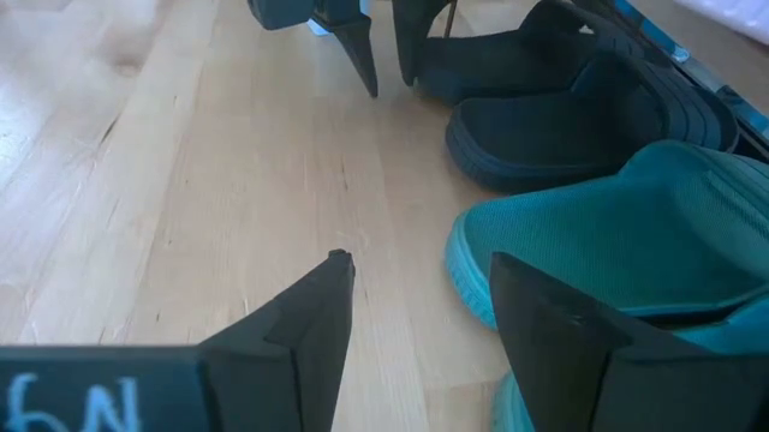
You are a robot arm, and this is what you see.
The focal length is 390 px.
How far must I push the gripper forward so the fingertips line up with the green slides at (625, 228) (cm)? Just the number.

11.4

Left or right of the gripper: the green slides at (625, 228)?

right

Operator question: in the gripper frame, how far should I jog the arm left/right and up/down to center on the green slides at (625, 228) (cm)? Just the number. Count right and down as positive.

(13.2, 3.2)

